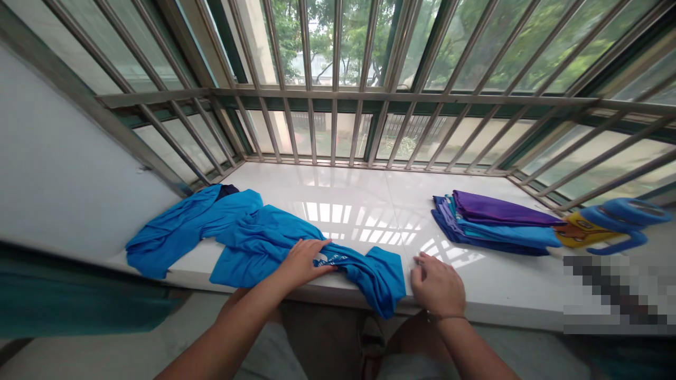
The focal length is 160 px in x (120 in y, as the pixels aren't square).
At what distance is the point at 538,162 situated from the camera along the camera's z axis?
0.795m

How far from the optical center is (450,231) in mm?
527

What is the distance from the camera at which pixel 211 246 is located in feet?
1.591

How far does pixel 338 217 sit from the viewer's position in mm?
1401

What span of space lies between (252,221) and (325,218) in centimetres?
96.5

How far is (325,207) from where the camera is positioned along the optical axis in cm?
131.0

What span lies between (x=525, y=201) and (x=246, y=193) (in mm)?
1208

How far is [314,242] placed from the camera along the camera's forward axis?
437 mm

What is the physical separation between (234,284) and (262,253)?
105 millimetres

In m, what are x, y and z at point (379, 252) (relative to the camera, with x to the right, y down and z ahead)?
(0.132, 0.259, 0.472)

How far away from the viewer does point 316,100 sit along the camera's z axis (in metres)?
0.656

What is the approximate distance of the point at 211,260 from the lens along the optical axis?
45.2cm

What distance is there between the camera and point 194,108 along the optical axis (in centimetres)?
61.7

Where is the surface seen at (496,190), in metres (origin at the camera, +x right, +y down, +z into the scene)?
(0.839, 0.041, 0.838)

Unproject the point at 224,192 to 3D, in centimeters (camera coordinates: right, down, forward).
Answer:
(-43.3, 3.8, 65.6)

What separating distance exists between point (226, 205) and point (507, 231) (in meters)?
0.911
